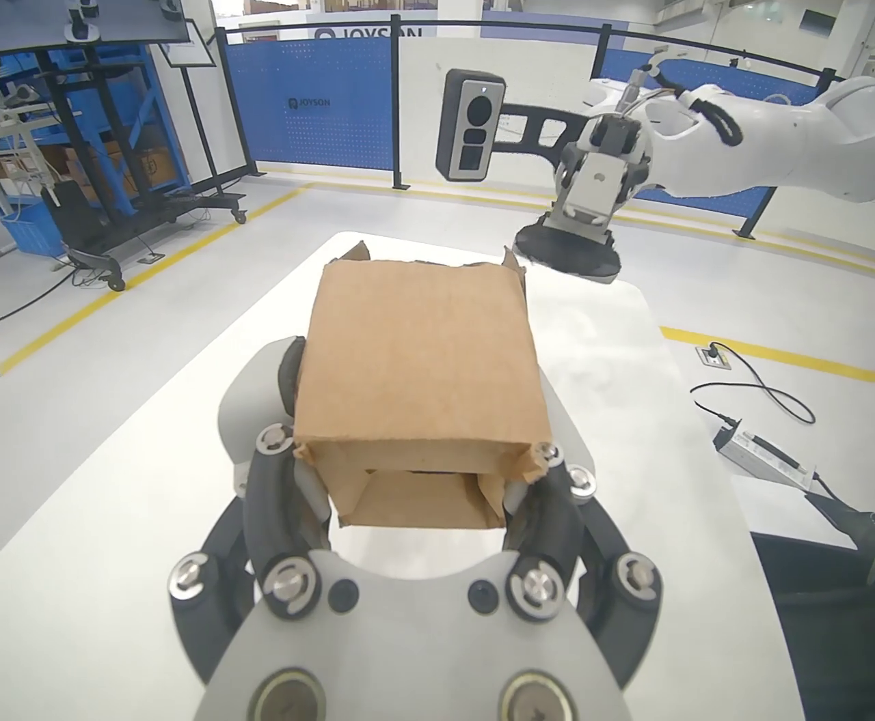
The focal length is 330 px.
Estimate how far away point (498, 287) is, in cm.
11.9
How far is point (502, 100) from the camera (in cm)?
21.3
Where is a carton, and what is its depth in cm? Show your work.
Position in the image: (420, 406)
Edges: (299, 382), (541, 390)
Size in the image = √((541 - 299)² + (390 - 382)²) = 242 px
True size ≈ 6.9 cm
Distance from the camera = focal length × true size / size in the image = 330 × 6.9 / 242 = 9.4 cm
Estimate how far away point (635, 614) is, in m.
0.06
